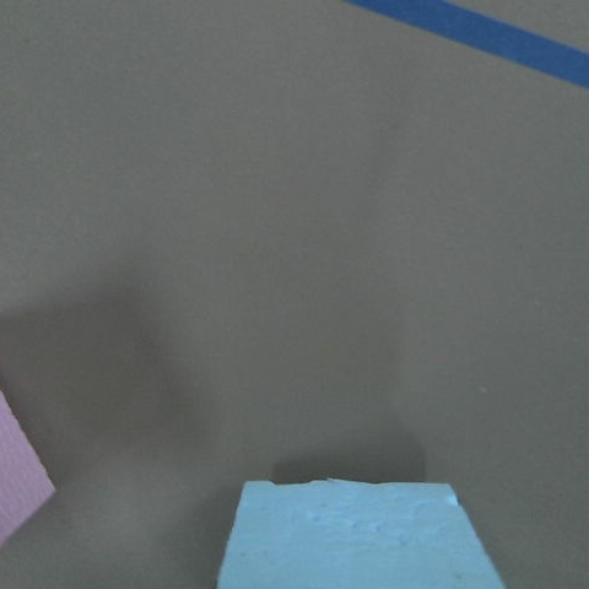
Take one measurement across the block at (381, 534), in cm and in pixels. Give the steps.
Actual size ≈ 6.0 cm
Edges: (231, 534), (475, 534)
Apparent size = 475 − 231 = 244 px
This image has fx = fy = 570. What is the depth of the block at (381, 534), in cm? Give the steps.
Distance from the camera = focal length × actual size / apparent size = 570 × 6.0 / 244 = 14.0 cm
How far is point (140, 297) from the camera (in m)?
0.176
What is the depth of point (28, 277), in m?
0.174
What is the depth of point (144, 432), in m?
0.179
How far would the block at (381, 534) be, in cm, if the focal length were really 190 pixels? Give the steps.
Distance from the camera = focal length × actual size / apparent size = 190 × 6.0 / 244 = 4.7 cm
